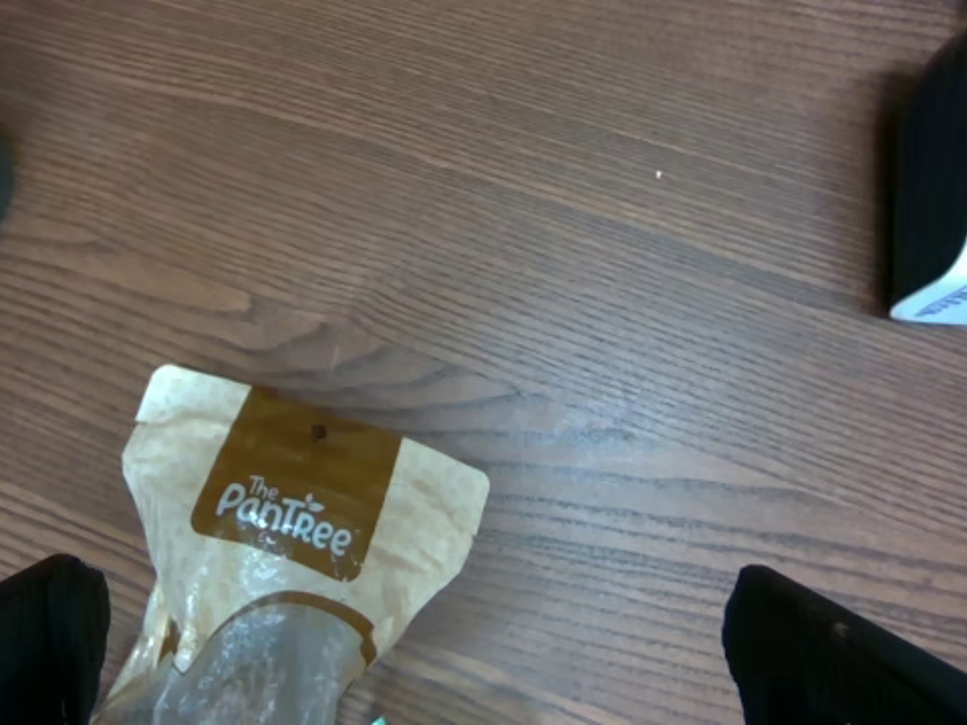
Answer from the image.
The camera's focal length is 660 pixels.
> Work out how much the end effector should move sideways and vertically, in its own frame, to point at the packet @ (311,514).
0.037 m left and 0.091 m down
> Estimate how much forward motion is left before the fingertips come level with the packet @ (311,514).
0.130 m
